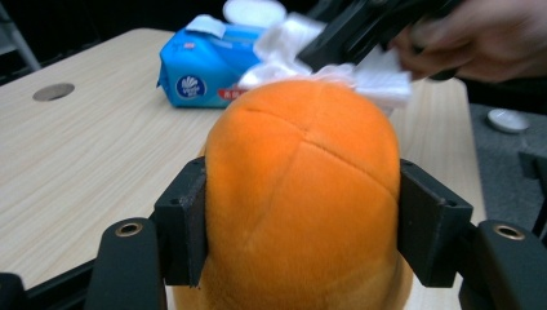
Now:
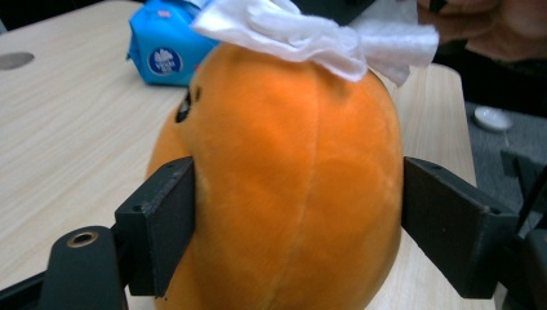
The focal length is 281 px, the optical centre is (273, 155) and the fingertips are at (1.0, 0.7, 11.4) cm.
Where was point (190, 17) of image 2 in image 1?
[212, 47]
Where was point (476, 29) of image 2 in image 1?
[462, 58]
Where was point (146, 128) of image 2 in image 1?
[177, 147]
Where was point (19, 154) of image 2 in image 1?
[73, 174]
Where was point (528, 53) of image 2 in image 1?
[512, 73]
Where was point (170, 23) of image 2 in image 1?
[195, 54]
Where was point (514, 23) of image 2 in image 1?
[490, 52]
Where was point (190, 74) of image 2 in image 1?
[214, 97]
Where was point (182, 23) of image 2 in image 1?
[206, 53]
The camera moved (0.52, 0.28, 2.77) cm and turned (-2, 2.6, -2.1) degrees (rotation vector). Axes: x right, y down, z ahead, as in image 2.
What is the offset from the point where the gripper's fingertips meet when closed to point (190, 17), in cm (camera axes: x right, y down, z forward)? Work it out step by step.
Match in image 1: (212, 47)
Lens distortion: small
Corrected for the turn = (212, 47) rotated by (2, -2.6, 2.1) degrees = (202, 32)
Parallax in y = 32 - 17 = 15 px
Pixels from centre = 32 - 155 = -123 px
Depth = (focal length × move down - pixels from centre × move ahead) / parallax = (281 × 0.28 - (-123) × 2.77) / 15 = (78.68 - (-340.71)) / 15 = 419.39 / 15 = 28.0 cm
Right of the camera = (x - centre x) × depth / focal length = (190 - 273) × 28.0 / 281 = -8.3 cm
Down from the camera = (y - centre y) × depth / focal length = (17 - 155) × 28.0 / 281 = -13.8 cm
Offset = (right, down, depth) - fingertips = (-8.3, -13.8, 28.0) - (1.0, 0.7, 11.4) = (-9.3, -14.5, 16.6) cm
Between the fingers? no
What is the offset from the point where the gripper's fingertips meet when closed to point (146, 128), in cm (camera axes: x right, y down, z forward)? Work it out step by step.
Match in image 1: (177, 147)
Lens distortion: small
Corrected for the turn = (177, 147) rotated by (2, -2.6, 2.1) degrees = (163, 133)
Parallax in x = 163 - 146 = 17 px
Pixels from centre = 163 - 273 = -110 px
Depth = (focal length × move right - pixels from centre × move ahead) / parallax = (281 × 0.52 - (-110) × 2.77) / 17 = (146.12 - (-304.7)) / 17 = 450.82 / 17 = 26.5 cm
Right of the camera = (x - centre x) × depth / focal length = (146 - 273) × 26.5 / 281 = -12.0 cm
Down from the camera = (y - centre y) × depth / focal length = (128 - 155) × 26.5 / 281 = -2.5 cm
Offset = (right, down, depth) - fingertips = (-12.0, -2.5, 26.5) - (1.0, 0.7, 11.4) = (-13.0, -3.2, 15.1) cm
Between the fingers? no
